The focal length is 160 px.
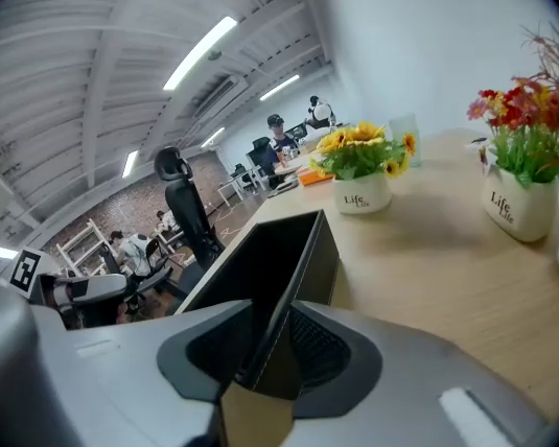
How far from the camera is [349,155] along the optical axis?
0.255 meters

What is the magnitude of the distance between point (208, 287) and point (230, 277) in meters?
0.037

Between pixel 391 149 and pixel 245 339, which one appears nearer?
pixel 245 339

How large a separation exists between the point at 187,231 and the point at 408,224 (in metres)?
0.827

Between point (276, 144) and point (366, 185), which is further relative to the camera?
point (276, 144)

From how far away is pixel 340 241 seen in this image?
0.901 feet

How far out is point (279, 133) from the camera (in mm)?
1840

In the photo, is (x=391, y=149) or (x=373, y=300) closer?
(x=373, y=300)

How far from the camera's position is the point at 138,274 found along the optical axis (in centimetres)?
187.5

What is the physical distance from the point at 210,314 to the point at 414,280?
0.213 m

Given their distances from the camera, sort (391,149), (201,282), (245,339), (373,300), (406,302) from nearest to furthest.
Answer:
(245,339), (406,302), (373,300), (391,149), (201,282)

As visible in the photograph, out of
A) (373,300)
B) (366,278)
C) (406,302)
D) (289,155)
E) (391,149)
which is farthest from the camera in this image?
(289,155)

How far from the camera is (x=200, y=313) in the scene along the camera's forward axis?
0.250 ft

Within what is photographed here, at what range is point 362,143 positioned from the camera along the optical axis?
222mm

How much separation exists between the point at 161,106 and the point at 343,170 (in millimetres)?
3944

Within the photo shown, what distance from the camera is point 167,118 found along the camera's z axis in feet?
8.358

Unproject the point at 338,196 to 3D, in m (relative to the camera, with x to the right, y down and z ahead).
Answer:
(0.128, -0.058, 0.331)

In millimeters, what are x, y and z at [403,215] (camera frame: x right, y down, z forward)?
(222, -14, 241)

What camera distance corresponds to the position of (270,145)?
1.959 meters

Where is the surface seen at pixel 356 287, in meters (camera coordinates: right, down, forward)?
(0.101, 0.083, 0.185)

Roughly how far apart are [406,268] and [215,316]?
0.218 metres

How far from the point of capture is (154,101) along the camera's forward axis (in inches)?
78.83
